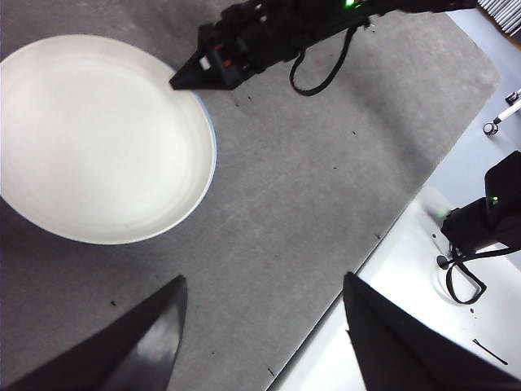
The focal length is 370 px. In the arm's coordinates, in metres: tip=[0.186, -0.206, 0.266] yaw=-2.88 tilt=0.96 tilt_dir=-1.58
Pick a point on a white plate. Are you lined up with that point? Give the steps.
White plate: at (109, 151)
Where the gripper would land if lowered straight down: (170, 371)
Error right in the picture ~ -0.084 m
Error up in the picture ~ 0.176 m
Picture right, in the arm's axes = (cos(yaw), sin(yaw)) = (cos(-2.88), sin(-2.88)) = (-0.966, -0.259)
Picture up, in the arm's axes = (-sin(yaw), cos(yaw)) = (0.259, -0.966)
Move = error right * picture right + error up * picture up = -0.084 * (-0.966, -0.259) + 0.176 * (0.259, -0.966) = (0.127, -0.148) m
Goal = tip + move = (0.186, -0.206) + (0.127, -0.148) = (0.313, -0.354) m
Length of the move = sqrt(0.127**2 + (-0.148)**2) = 0.195 m
Lined up (within 0.02 m)? 0.195 >= 0.02, so no
